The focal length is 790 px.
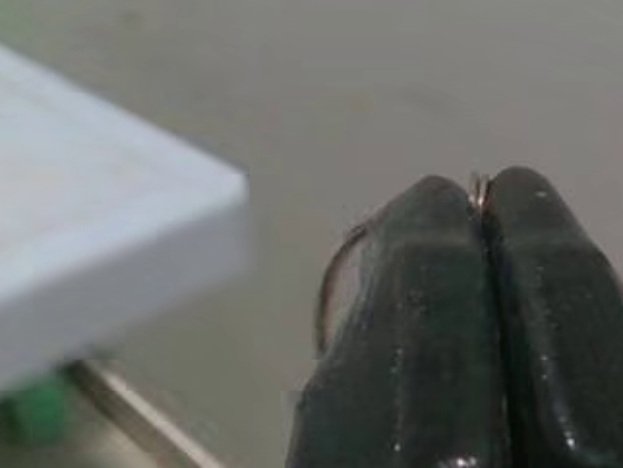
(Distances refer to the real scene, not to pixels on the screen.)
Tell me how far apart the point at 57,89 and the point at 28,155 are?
0.273 feet

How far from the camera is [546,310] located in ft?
0.22

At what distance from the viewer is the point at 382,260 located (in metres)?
0.08

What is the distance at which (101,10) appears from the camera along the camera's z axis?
84.6 centimetres

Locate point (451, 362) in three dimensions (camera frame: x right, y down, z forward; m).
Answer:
(0.011, 0.010, 0.063)

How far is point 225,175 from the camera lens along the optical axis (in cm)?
38.7

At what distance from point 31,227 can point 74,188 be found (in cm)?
3.4

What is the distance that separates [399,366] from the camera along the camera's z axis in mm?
63

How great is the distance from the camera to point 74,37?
2.926ft

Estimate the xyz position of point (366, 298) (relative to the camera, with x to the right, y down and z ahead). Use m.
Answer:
(0.005, 0.006, 0.073)

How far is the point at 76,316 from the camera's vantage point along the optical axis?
33.5 cm

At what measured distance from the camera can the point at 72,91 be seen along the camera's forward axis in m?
0.47
